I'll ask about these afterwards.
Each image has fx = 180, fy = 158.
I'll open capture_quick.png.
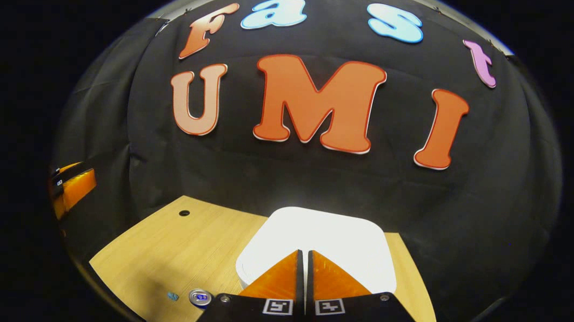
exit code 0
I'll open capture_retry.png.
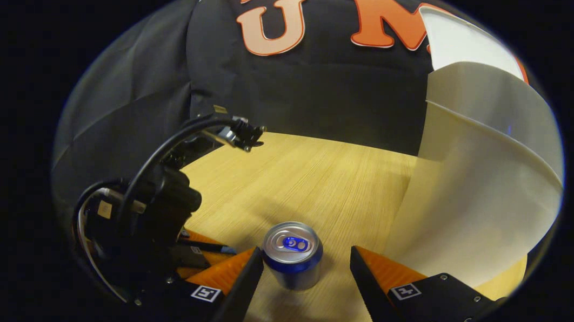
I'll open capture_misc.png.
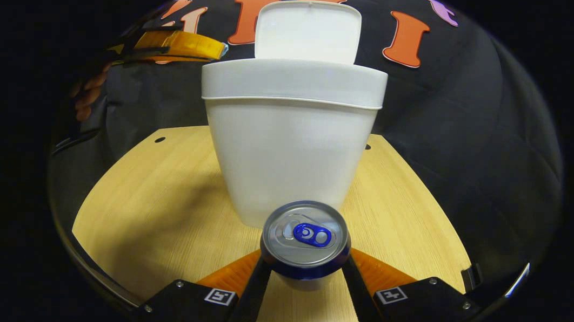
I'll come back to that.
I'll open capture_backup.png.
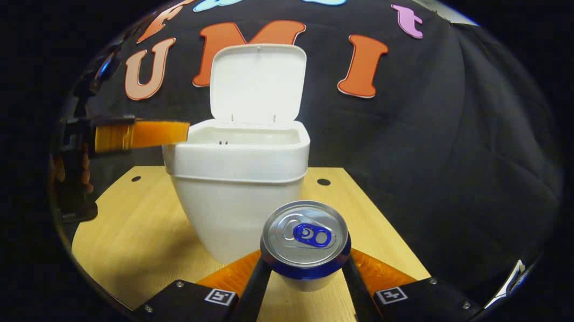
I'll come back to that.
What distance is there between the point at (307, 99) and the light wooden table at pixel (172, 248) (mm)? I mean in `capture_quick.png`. 693 millimetres
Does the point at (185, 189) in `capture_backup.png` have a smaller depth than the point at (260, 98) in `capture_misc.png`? no
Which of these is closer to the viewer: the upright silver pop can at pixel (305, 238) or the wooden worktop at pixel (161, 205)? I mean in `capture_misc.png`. the upright silver pop can
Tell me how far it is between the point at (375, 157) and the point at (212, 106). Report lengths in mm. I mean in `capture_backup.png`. 646 millimetres
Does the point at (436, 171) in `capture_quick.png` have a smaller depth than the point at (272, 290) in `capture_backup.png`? no
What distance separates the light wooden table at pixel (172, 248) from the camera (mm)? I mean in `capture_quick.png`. 425 millimetres
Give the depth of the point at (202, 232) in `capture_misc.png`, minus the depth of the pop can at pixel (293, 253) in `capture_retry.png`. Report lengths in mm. 116 millimetres
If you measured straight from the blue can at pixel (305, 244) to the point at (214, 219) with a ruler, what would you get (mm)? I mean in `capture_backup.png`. 172 millimetres
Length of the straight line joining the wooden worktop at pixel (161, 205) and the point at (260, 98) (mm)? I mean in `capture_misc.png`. 343 millimetres
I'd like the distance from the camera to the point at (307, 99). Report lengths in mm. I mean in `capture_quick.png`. 447 millimetres
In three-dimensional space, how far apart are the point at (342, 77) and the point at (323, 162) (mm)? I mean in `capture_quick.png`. 287 millimetres
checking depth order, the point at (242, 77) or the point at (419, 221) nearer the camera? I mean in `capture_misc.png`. the point at (242, 77)
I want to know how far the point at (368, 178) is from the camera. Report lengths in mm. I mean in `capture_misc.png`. 399 millimetres
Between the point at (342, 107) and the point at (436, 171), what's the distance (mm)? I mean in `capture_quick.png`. 390 millimetres
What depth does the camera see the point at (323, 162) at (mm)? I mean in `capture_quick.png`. 508 millimetres
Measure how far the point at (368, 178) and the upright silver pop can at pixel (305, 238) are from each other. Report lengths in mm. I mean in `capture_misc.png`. 357 millimetres
